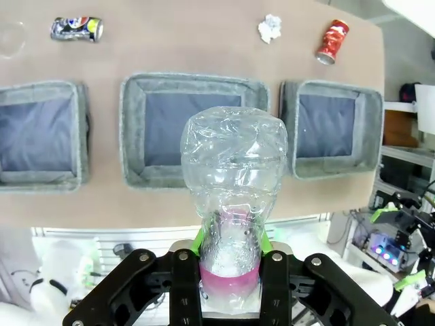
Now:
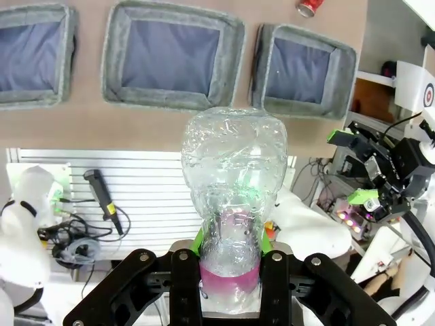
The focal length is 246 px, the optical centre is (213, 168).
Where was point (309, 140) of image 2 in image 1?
[343, 194]
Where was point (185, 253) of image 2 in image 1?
on the gripper
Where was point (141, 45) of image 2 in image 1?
[160, 119]
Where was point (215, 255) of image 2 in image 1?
moved
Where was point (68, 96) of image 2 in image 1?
[88, 178]
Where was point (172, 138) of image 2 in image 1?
hidden
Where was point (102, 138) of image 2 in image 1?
[130, 217]
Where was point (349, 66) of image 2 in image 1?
[375, 111]
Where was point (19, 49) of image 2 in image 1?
[31, 129]
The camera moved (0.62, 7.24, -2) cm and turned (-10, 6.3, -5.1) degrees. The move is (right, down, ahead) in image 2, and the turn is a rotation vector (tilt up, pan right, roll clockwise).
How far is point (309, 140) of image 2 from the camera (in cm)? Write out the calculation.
In image 1: (343, 194)
Lens distortion: too large to triangulate
Estimated depth ≈ 68.7 cm
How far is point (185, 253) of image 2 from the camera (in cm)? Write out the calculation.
In image 1: it moves with the camera, so can't triangulate
Estimated depth ≈ 11.5 cm
